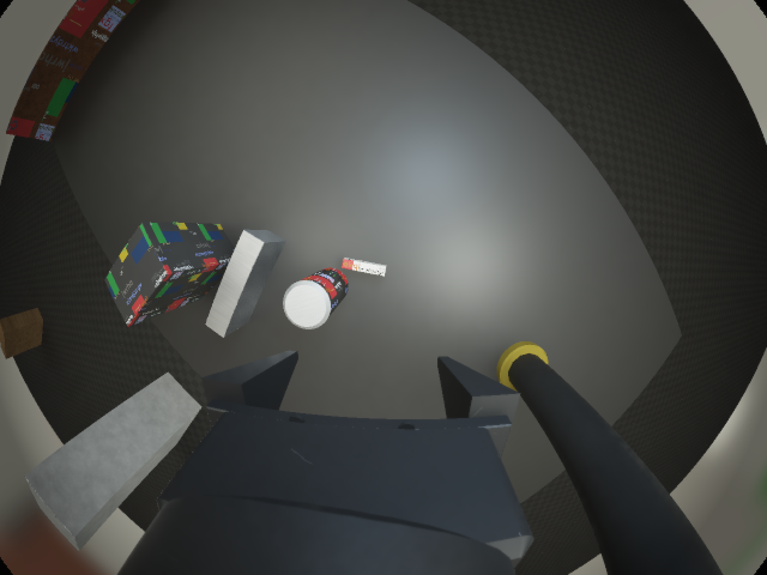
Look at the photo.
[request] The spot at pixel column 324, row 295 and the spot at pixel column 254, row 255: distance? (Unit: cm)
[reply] ~12.2 centimeters
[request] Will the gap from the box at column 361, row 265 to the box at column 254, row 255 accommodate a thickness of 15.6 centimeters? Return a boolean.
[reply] False
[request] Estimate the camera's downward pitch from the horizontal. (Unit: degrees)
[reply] ~80°
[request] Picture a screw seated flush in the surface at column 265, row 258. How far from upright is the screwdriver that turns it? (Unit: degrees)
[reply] ~90°
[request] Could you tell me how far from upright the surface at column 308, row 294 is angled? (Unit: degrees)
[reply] ~90°
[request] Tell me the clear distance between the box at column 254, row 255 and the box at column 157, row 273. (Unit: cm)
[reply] ~1.9 centimeters
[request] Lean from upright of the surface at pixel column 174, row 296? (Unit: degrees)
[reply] ~0°
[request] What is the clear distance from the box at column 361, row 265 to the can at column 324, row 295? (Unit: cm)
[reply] ~0.8 centimeters
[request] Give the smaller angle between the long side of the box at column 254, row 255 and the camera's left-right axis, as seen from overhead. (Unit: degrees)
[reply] ~59°
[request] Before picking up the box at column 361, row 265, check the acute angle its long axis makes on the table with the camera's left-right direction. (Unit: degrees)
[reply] ~11°
